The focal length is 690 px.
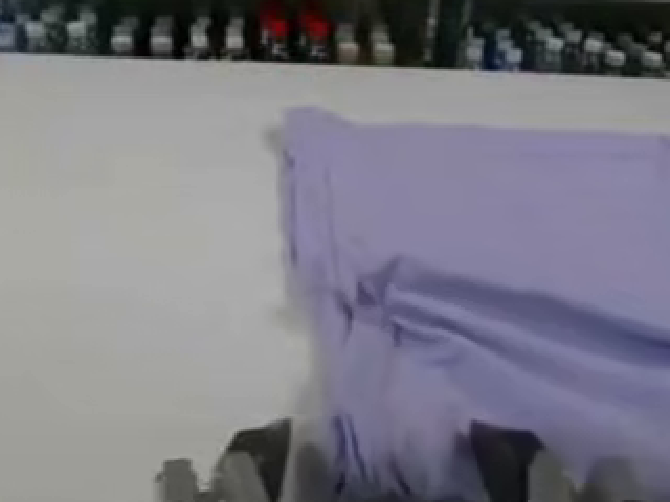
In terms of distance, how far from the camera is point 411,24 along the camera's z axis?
1324 mm

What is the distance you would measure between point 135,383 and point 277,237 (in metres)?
0.118

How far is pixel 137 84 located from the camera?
1.679 ft

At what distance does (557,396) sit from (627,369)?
0.039 meters

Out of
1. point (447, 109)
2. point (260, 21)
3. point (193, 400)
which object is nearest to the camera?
point (193, 400)

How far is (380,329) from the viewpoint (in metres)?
0.279

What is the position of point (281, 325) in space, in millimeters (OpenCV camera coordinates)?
(-23, 32, 295)

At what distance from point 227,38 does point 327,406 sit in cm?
120.6

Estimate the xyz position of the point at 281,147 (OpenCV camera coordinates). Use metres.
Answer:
(-0.033, -0.065, 0.436)

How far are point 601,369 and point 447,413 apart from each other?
0.238 ft

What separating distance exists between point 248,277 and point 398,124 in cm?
20.1

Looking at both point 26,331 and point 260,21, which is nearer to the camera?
point 26,331

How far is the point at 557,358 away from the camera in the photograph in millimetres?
271

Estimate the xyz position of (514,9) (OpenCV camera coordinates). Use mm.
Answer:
(401, -538, 1540)

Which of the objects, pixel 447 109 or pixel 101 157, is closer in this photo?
pixel 101 157

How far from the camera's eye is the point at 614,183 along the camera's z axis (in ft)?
1.356

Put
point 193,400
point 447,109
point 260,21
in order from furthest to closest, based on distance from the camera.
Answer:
point 260,21 > point 447,109 > point 193,400

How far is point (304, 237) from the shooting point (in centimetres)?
33.8

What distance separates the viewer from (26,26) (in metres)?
1.242

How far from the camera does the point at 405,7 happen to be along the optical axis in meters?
1.414

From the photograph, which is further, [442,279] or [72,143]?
[72,143]

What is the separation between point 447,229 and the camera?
356 mm

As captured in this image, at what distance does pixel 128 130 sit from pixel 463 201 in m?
0.219
